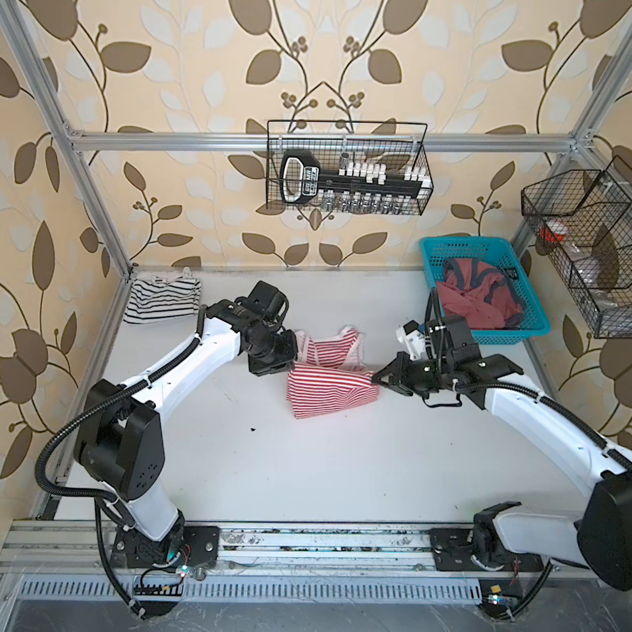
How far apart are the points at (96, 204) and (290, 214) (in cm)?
52.1
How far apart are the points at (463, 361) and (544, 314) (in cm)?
48.3
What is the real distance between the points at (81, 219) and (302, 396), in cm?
76.2
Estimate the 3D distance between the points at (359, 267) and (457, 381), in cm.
69.4
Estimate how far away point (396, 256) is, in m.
1.228
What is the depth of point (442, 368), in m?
0.665
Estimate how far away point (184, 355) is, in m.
0.522
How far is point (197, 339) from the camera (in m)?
0.547
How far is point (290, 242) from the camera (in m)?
1.195
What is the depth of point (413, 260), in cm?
123.0
